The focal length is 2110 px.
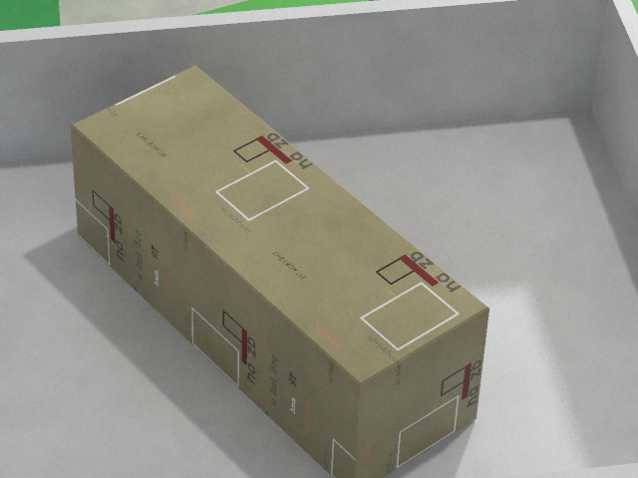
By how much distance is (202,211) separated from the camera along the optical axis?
886mm

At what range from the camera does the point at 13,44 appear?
96.0 centimetres

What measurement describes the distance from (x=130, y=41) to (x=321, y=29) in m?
0.089

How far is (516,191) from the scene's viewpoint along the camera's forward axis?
39.47 inches

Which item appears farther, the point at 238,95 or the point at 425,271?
the point at 238,95

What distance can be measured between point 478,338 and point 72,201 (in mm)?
230

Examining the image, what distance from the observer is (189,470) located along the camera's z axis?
87.3 centimetres

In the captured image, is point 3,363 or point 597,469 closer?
point 597,469

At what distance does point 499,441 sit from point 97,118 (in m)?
0.225

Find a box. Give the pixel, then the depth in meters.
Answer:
[279,276], 0.859 meters

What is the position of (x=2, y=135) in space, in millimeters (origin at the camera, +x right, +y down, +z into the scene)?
(-149, -49, 996)

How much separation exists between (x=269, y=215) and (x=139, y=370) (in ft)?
0.302

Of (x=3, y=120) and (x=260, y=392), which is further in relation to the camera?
(x=3, y=120)

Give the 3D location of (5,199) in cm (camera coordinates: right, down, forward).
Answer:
(-14.7, -1.8, 98.8)

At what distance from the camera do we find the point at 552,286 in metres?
0.957

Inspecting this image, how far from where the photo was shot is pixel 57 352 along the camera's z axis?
919 mm

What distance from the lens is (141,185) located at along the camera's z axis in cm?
89.6

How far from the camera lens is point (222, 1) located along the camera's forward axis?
2569mm
